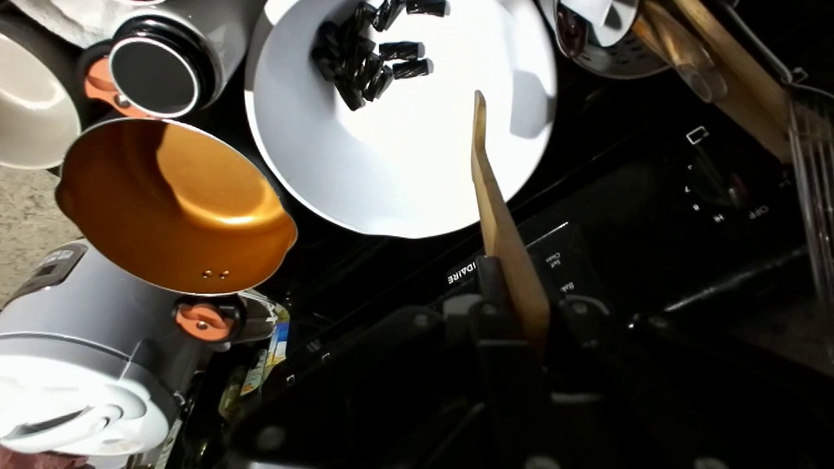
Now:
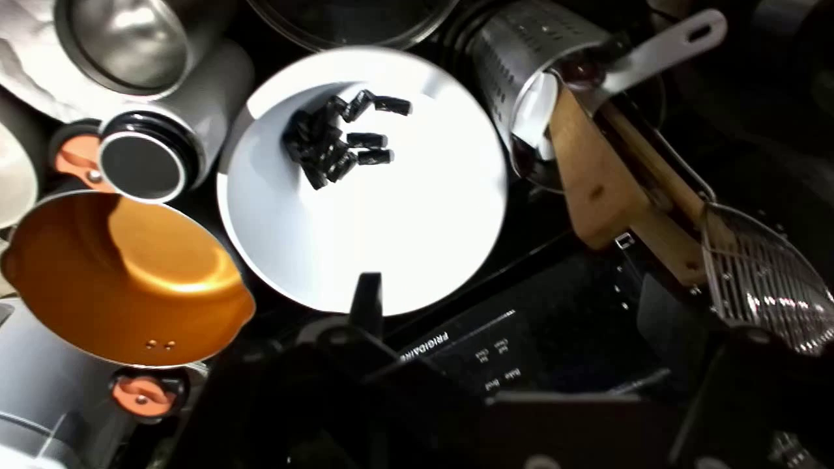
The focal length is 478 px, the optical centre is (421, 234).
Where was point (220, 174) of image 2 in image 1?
[247, 93]
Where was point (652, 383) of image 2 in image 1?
[727, 289]
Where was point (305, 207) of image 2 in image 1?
[343, 130]
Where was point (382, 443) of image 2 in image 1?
on the gripper
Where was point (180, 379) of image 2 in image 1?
[236, 306]
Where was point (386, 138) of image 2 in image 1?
[422, 46]
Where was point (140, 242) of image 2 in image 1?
[188, 177]
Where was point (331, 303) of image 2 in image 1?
[374, 226]
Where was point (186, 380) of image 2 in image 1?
[241, 307]
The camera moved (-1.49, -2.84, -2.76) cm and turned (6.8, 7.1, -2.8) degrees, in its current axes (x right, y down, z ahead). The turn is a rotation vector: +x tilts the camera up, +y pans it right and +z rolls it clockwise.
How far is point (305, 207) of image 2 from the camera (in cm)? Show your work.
Same point in image 1: (343, 130)
Lens distortion: small
With the camera's turn undone = (343, 130) rotated by (-6.8, -7.1, 2.8) degrees = (287, 181)
Parallax in y = 181 - 207 = -26 px
Pixels from centre = 181 - 234 = -53 px
Depth = (focal length × move down - pixels from centre × move ahead) / parallax = (478 × (-2.84) - (-53) × (-2.76)) / (-26) = (-1357.52 - 146.28) / (-26) = -1503.8 / (-26) = 57.8 cm
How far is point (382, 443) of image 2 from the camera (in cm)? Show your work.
Same point in image 1: it moves with the camera, so can't triangulate
Depth ≈ 9.9 cm
